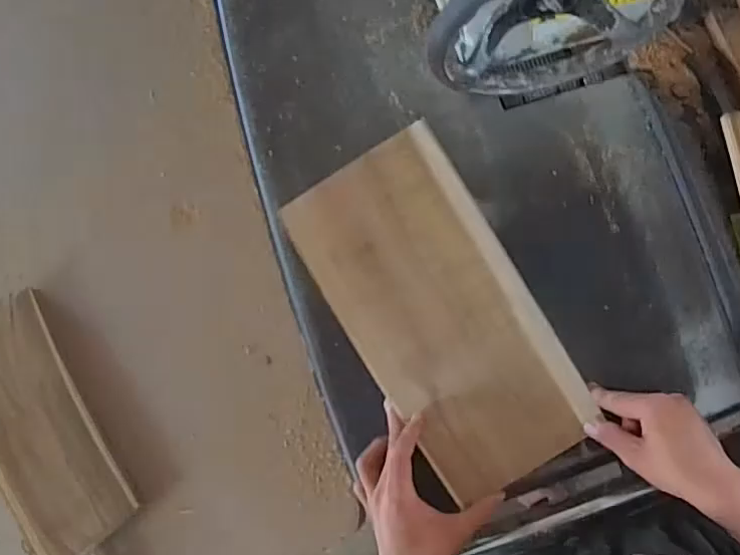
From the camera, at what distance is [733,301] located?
0.501 m

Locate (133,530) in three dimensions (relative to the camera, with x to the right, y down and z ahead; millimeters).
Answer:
(-291, 281, 647)

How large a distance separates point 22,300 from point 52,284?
46mm

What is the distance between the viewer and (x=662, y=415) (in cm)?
46.5

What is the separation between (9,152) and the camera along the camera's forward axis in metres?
0.781

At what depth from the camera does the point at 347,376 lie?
0.593 m

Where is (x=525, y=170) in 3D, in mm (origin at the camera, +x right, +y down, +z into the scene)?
(150, -108, 591)

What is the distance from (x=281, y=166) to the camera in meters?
0.657

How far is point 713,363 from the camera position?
1.729 ft

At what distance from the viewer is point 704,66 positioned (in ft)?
1.792

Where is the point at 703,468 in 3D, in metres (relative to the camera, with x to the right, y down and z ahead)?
(0.260, 0.151, 0.421)

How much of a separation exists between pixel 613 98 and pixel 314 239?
1.097ft

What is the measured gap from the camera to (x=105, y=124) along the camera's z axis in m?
0.749

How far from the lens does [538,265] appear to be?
0.577 metres
